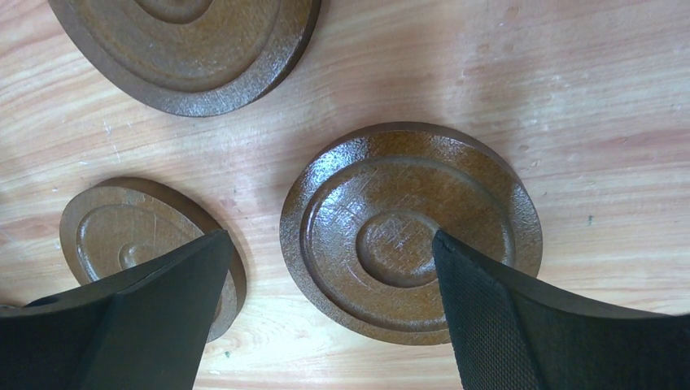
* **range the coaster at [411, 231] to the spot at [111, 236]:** 16 cm
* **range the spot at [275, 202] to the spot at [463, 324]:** 10 cm
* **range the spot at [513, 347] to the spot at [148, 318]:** 9 cm
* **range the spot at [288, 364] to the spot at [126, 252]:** 12 cm
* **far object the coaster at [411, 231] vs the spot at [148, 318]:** the coaster at [411, 231]
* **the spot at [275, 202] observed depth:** 17 cm
